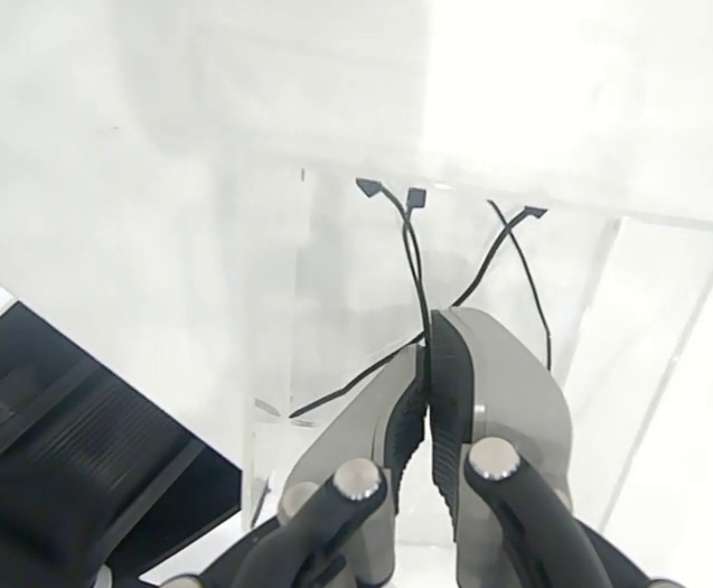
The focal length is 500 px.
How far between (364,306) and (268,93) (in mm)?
59

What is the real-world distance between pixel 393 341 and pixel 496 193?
52mm

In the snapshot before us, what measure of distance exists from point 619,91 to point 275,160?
8.8 centimetres

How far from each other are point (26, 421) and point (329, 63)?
0.544 m

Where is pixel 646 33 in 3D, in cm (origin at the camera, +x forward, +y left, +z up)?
(11.5, -7.0, 6.1)

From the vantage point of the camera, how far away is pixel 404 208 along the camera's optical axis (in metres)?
0.136

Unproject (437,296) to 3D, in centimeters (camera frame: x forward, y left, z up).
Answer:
(14.3, -2.5, -0.1)

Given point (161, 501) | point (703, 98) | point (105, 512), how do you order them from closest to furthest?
point (703, 98) → point (105, 512) → point (161, 501)

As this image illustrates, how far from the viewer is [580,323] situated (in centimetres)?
14.2

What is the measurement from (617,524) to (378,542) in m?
0.138

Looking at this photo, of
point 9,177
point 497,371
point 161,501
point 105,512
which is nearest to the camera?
point 497,371

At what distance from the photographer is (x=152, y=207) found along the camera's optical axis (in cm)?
14.2

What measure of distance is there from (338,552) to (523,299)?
0.304 ft

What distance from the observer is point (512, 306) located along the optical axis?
14.3 centimetres

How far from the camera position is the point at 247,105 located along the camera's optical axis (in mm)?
131

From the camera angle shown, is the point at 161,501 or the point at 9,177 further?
the point at 161,501

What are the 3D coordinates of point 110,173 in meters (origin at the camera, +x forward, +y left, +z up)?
(0.139, 0.060, 0.029)

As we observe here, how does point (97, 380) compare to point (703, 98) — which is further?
point (97, 380)

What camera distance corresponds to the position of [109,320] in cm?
15.4

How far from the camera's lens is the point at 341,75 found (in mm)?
126

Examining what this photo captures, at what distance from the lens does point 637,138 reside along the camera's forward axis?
0.123 m

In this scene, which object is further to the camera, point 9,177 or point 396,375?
point 9,177

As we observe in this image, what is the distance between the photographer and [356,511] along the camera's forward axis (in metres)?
0.078
